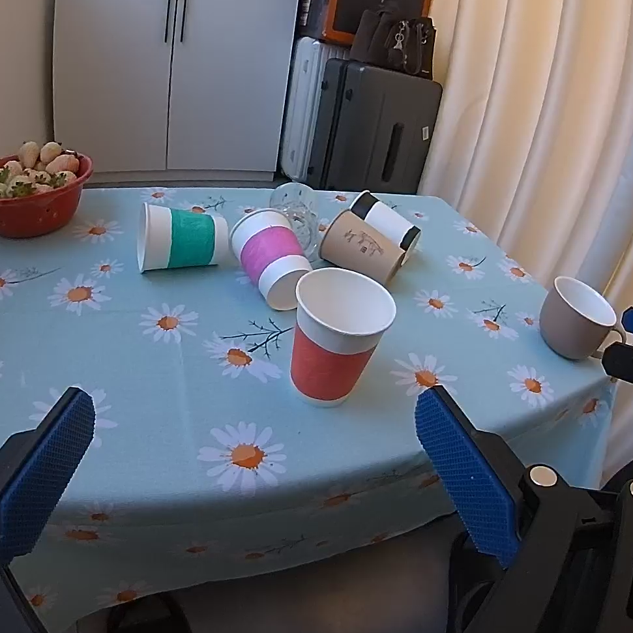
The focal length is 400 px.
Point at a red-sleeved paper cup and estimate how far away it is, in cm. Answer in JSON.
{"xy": [338, 339], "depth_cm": 25.7}
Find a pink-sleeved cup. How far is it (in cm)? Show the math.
Pixel: (269, 257)
Edges: (246, 273), (300, 246)
Size in pixels = √((300 - 246)² + (273 - 246)²) = 60 px
True size ≈ 6.1 cm
Depth = focal length · true size / size in pixels = 400 · 6.1 / 60 = 40.7 cm
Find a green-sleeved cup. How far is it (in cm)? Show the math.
Pixel: (181, 237)
Edges: (138, 238), (227, 229)
Size in pixels = √((227 - 138)² + (238 - 229)²) = 89 px
True size ≈ 9.7 cm
Depth = focal length · true size / size in pixels = 400 · 9.7 / 89 = 43.6 cm
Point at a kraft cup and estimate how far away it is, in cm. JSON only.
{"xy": [364, 247], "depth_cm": 44.3}
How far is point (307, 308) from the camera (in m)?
0.29
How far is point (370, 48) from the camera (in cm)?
120.2
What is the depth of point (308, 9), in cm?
139.5
